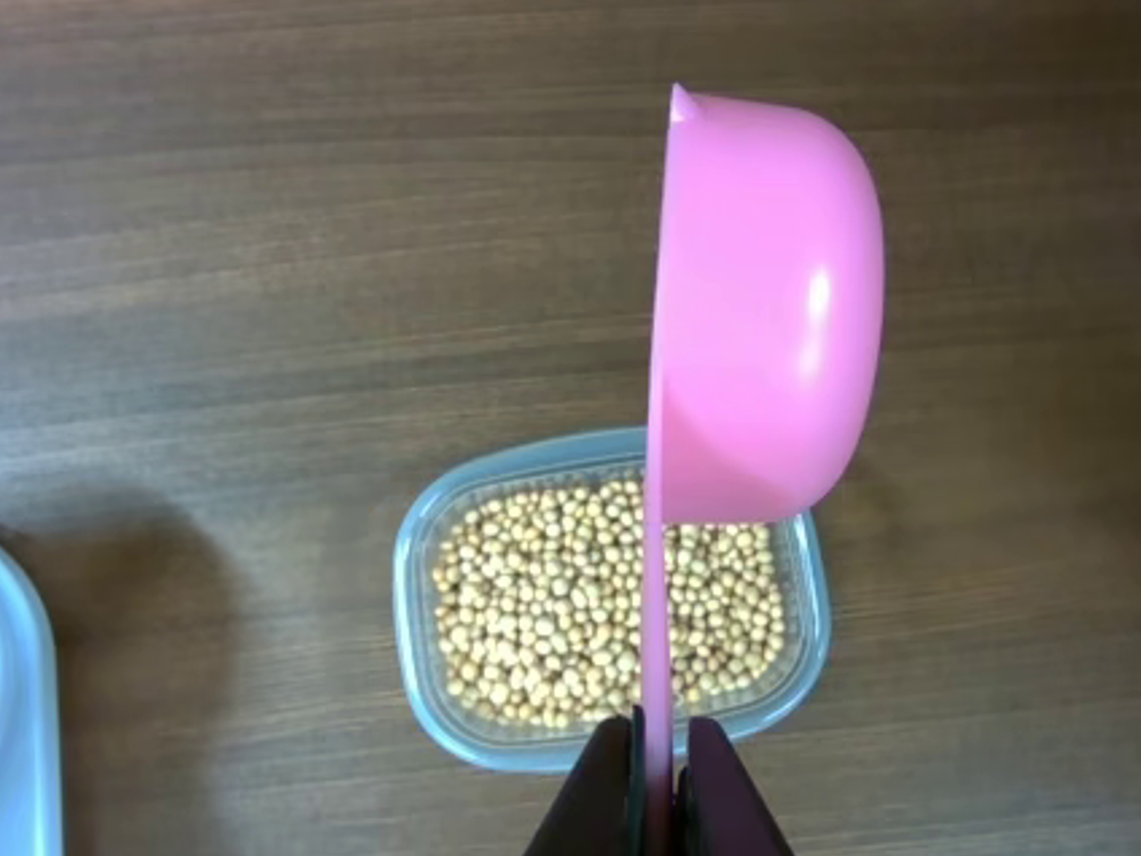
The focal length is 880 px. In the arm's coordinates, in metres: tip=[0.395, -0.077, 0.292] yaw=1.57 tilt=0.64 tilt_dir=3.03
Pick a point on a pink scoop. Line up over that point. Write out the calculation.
Pink scoop: at (765, 310)
Spot straight below the gripper: (610, 662)
Offset right in the picture ~ 0.014 m
Offset up in the picture ~ 0.054 m
Picture right, in the arm's axes = (cos(yaw), sin(yaw)) = (cos(1.57), sin(1.57)) = (0.001, 1.000)
Picture up, in the arm's axes = (-sin(yaw), cos(yaw)) = (-1.000, 0.001)
Move = offset right * picture right + offset up * picture up = 0.014 * (0.001, 1.000) + 0.054 * (-1.000, 0.001) = (-0.054, 0.014) m
Target = tip + move = (0.395, -0.077) + (-0.054, 0.014) = (0.341, -0.063) m
Length of the move = sqrt((-0.054)**2 + 0.014**2) = 0.056 m
Lined up before the move (within 0.02 m)? 0.056 >= 0.02, so no
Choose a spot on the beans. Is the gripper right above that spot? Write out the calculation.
Beans: at (577, 604)
Spot straight below the gripper: (610, 662)
Offset right in the picture ~ -0.013 m
Offset up in the picture ~ 0.022 m
Picture right, in the arm's axes = (cos(yaw), sin(yaw)) = (cos(1.57), sin(1.57)) = (0.001, 1.000)
Picture up, in the arm's axes = (-sin(yaw), cos(yaw)) = (-1.000, 0.001)
Move = offset right * picture right + offset up * picture up = -0.013 * (0.001, 1.000) + 0.022 * (-1.000, 0.001) = (-0.022, -0.013) m
Target = tip + move = (0.395, -0.077) + (-0.022, -0.013) = (0.373, -0.090) m
Length of the move = sqrt((-0.022)**2 + (-0.013)**2) = 0.026 m
Lined up (within 0.02 m)? 0.026 >= 0.02, so no
